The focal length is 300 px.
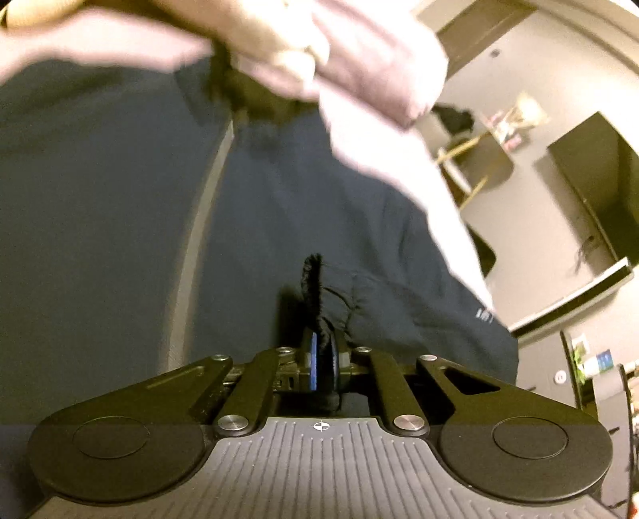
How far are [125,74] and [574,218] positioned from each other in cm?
203.6

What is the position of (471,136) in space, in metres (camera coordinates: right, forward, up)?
(1.146, 1.969, 0.986)

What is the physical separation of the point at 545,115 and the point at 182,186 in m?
2.42

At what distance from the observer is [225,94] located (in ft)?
0.87

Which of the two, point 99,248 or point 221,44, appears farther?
point 221,44

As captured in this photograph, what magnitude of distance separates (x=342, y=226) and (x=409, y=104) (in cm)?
49.5

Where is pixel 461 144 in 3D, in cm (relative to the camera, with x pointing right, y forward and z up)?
(101.5, 191.3, 88.0)

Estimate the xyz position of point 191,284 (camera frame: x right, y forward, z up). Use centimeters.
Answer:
(-8.0, 17.1, -1.3)

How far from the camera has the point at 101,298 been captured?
129mm

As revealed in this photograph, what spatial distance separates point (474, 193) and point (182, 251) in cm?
209.3

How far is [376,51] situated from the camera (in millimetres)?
505

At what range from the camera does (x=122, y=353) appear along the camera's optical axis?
0.12m

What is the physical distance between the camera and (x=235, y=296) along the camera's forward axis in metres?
0.19

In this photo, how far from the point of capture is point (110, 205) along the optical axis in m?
0.15

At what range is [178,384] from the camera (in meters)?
0.07

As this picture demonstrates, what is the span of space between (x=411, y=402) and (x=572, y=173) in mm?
2013

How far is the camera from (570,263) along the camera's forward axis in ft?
4.29

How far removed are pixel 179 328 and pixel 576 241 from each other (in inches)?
76.64

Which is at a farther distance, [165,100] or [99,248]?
[165,100]

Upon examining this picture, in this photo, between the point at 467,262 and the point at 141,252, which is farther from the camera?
the point at 467,262

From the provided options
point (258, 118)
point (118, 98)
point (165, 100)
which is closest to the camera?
point (118, 98)

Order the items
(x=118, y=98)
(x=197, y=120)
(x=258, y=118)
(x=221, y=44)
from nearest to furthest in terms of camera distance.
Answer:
1. (x=118, y=98)
2. (x=197, y=120)
3. (x=258, y=118)
4. (x=221, y=44)

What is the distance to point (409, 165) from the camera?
580 mm
